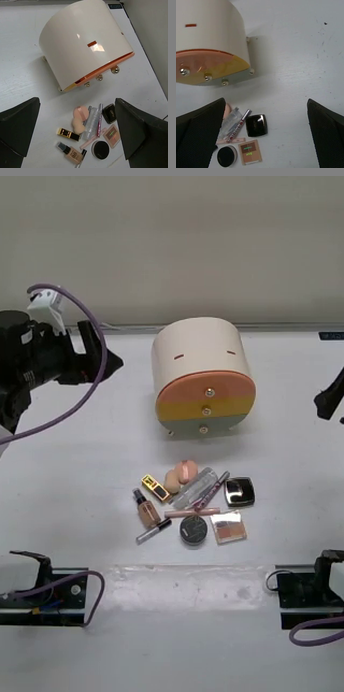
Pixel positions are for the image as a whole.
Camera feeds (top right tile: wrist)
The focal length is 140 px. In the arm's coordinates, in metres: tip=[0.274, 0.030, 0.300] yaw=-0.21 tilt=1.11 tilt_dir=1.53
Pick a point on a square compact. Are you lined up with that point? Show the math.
Square compact: pixel (256, 125)
Spot straight below the gripper: (301, 108)
Gap right in the picture ≈ -0.140 m
Gap up in the picture ≈ -0.052 m
Picture right, in the arm's axes = (cos(yaw), sin(yaw)) = (cos(-0.21), sin(-0.21)) = (0.978, -0.208)
Picture up, in the arm's axes = (-sin(yaw), cos(yaw)) = (0.208, 0.978)
Move = gap right * picture right + gap up * picture up = -0.140 * (0.978, -0.208) + (-0.052) * (0.208, 0.978) = (-0.148, -0.022) m
New position = tip + move = (0.274, 0.030) + (-0.148, -0.022) = (0.126, 0.008) m
Length of the move = sqrt((-0.148)^2 + (-0.022)^2) = 0.150 m
Lined up (within 0.02 m)? 0.150 >= 0.02, so no
